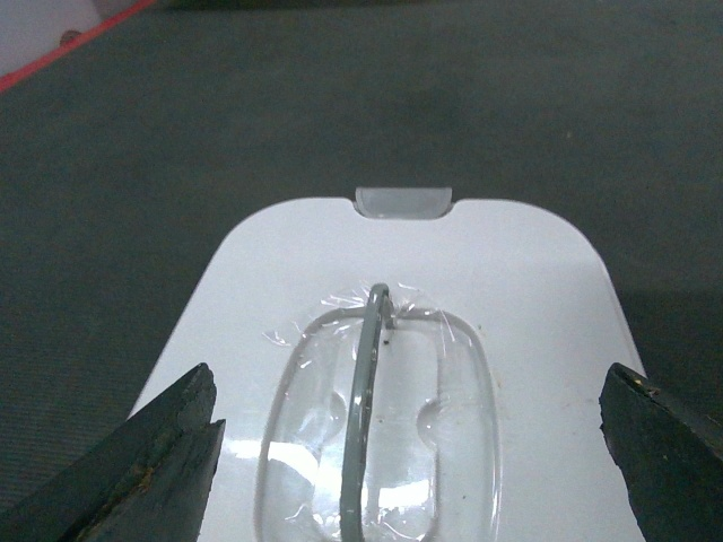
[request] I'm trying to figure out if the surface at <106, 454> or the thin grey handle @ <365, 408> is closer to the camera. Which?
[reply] The surface at <106, 454>.
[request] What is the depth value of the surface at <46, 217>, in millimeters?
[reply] 374 millimeters.
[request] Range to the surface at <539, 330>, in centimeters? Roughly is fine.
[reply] 20 centimeters.
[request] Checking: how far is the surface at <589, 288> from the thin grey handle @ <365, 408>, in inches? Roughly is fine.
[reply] 5 inches.
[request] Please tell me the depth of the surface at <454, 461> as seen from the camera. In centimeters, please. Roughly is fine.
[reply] 17 centimeters.
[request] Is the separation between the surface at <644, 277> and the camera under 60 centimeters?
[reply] Yes.
